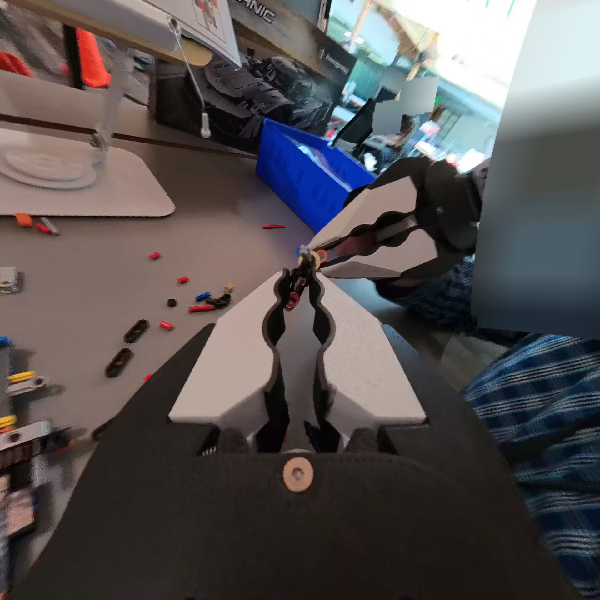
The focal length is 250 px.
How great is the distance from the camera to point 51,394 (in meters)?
0.16

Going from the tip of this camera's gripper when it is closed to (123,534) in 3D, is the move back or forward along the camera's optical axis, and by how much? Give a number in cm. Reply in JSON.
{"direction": "back", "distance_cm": 11.0}

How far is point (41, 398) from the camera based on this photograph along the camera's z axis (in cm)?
15.7

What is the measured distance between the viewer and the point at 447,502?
45mm

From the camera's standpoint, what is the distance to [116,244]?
0.26 m

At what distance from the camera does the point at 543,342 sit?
234 millimetres

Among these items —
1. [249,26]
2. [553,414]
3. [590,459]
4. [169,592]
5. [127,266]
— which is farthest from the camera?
[249,26]

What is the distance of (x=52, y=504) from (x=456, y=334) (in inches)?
20.76

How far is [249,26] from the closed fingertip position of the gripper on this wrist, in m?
0.57

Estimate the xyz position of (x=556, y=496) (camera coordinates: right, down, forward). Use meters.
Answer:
(0.151, 0.116, 0.149)

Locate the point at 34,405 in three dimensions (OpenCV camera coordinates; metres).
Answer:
(-0.162, 0.064, 0.154)

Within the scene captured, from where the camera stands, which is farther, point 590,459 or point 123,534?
point 590,459

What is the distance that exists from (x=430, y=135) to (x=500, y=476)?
6.35 metres

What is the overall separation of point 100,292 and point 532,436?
1.179 feet

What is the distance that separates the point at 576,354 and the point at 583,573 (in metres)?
0.15

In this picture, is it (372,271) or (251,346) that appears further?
(372,271)

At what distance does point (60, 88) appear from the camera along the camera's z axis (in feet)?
1.42

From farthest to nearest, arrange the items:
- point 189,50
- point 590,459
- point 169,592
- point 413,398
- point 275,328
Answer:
point 189,50
point 590,459
point 275,328
point 413,398
point 169,592

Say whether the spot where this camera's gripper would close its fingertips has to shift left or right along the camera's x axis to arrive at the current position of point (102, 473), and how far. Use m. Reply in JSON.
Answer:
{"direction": "left", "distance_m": 0.041}

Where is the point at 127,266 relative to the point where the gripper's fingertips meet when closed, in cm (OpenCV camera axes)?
(-17.2, -1.8, 9.8)

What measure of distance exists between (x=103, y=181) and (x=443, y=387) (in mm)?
412

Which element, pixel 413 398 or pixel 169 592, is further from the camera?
pixel 413 398

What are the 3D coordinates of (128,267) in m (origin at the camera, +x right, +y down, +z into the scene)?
(-0.170, -0.032, 0.250)

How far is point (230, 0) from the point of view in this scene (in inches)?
16.55

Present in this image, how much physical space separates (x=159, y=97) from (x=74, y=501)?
0.64 meters

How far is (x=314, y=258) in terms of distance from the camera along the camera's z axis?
0.476 feet

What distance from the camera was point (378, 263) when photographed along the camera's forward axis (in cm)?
16.5
